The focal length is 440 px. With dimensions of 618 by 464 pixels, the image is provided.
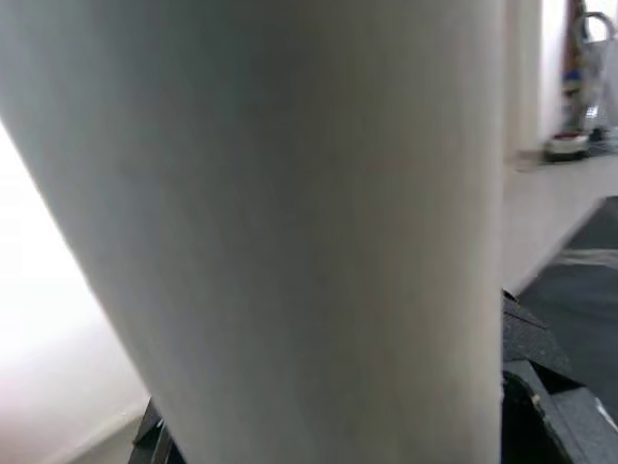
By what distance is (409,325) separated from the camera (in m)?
0.05

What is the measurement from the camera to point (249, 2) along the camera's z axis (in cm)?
3.8

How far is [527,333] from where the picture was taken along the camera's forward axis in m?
0.07

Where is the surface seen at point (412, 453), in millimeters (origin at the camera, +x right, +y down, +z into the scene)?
(13, 29, 58)

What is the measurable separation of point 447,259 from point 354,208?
14 mm

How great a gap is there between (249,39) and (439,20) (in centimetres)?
1.9

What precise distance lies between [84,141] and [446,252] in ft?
0.13

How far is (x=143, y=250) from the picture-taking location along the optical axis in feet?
0.15

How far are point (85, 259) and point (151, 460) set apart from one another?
0.098ft

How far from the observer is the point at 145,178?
4.3cm

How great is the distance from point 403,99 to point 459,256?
2.0 cm

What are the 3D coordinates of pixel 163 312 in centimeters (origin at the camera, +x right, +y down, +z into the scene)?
(-1.6, 0.9, 4.8)

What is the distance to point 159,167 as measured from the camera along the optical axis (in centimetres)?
4.2

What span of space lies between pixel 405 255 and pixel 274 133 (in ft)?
0.06

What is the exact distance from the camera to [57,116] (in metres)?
0.04

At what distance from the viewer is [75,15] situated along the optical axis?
0.04m

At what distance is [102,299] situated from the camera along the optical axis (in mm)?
53

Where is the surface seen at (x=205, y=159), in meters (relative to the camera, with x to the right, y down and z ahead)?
(-0.010, -0.007, 0.042)
